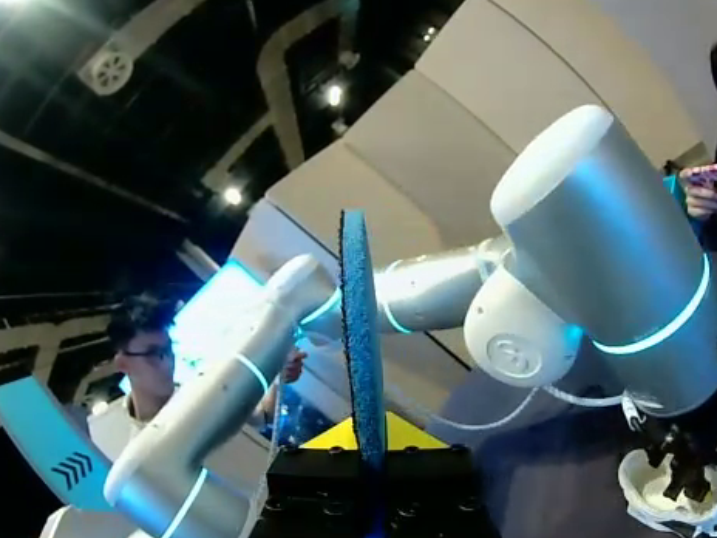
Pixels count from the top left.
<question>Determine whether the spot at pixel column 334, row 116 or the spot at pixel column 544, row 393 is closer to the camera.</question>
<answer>spot at pixel column 544, row 393</answer>
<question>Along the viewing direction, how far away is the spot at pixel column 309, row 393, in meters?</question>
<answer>2.13</answer>
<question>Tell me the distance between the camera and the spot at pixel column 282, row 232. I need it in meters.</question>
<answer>1.86</answer>
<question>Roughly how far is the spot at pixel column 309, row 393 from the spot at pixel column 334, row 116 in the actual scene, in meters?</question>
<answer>5.02</answer>
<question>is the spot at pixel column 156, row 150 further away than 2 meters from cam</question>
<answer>yes</answer>
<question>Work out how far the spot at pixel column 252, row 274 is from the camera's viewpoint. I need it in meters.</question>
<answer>1.92</answer>
